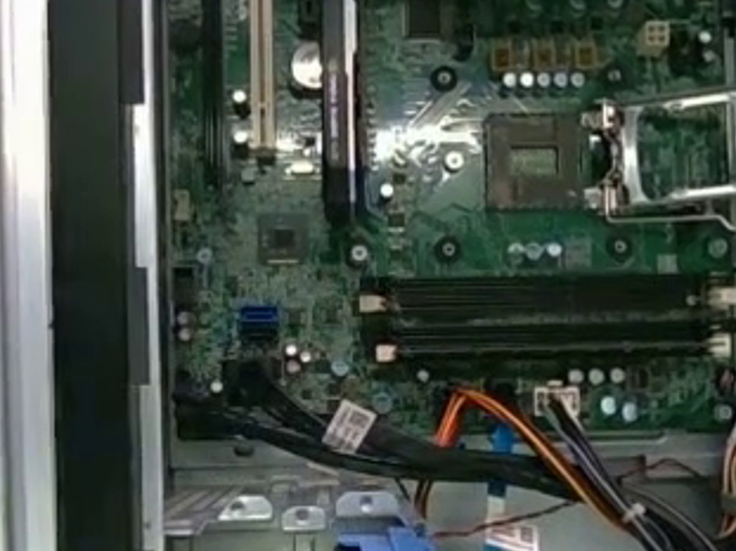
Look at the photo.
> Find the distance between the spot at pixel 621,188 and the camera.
~41.5 cm
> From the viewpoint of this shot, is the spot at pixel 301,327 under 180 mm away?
No
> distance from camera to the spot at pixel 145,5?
~26.5 cm
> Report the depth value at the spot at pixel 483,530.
~35.3 cm
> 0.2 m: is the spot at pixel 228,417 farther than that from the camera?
Yes
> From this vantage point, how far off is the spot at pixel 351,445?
~33.5 cm
